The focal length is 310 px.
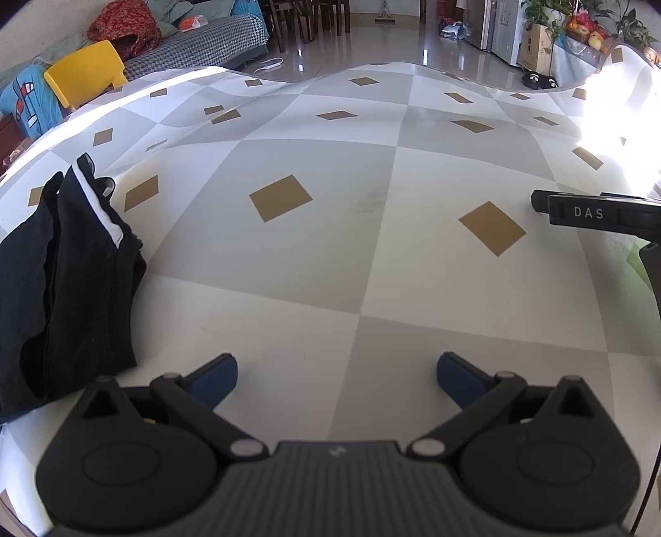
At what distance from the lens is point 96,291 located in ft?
0.51

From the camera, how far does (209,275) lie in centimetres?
20.1

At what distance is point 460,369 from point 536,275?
0.12m

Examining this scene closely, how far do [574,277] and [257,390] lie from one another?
9.06 inches

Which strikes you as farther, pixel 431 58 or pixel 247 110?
pixel 431 58

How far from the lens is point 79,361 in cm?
13.2

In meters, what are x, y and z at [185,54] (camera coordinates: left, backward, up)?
(0.656, -0.928, 0.994)

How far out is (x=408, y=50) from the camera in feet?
6.13

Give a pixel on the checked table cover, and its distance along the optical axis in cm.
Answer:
[330,256], 20.4 cm

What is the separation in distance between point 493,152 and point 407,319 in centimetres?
22.7

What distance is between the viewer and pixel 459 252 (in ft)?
0.66

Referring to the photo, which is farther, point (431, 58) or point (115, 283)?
point (431, 58)

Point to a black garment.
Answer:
(61, 273)

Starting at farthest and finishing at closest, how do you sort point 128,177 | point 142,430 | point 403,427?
1. point 128,177
2. point 403,427
3. point 142,430

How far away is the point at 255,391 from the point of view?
0.500 ft

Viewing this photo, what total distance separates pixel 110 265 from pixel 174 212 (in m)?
0.10

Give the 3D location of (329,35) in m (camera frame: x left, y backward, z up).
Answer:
(0.073, -2.234, 2.386)

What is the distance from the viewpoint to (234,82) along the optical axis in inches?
25.68

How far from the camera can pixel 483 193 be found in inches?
9.30
